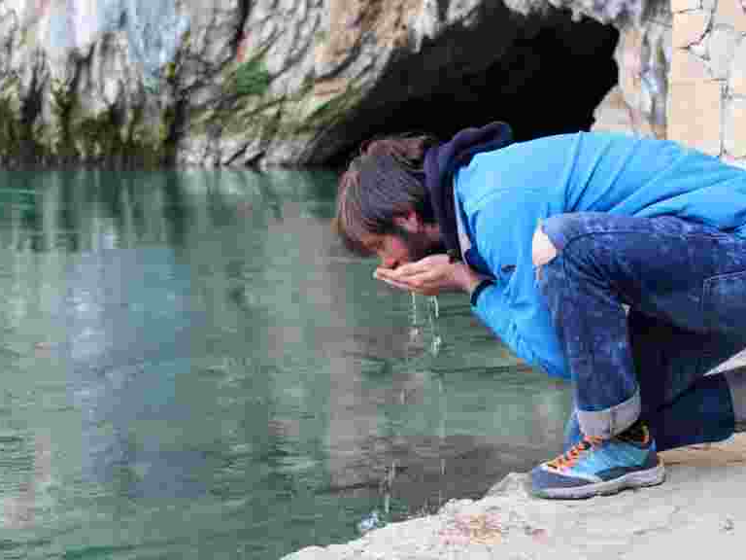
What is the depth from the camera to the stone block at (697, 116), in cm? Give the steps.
Edge pixels: (708, 81), (708, 152)
Real size parallel to the image plane ~ 27.1 cm
Size in pixels = 152 - 81 = 71 px
Focal length ~ 1350 px
Distance = focal length * real size / size in pixels = 1350 * 27.1 / 71 = 515.3 cm
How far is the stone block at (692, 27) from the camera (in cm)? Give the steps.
Edge pixels: (685, 10), (685, 48)
Real size parallel to the image plane ~ 15.2 cm
Size in pixels = 48 - 10 = 38 px
Distance = focal length * real size / size in pixels = 1350 * 15.2 / 38 = 540.0 cm
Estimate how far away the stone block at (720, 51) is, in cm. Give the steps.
Edge pixels: (722, 30), (722, 78)
Real size parallel to the image plane ~ 17.8 cm
Size in pixels = 78 - 30 = 48 px
Distance = focal length * real size / size in pixels = 1350 * 17.8 / 48 = 500.6 cm
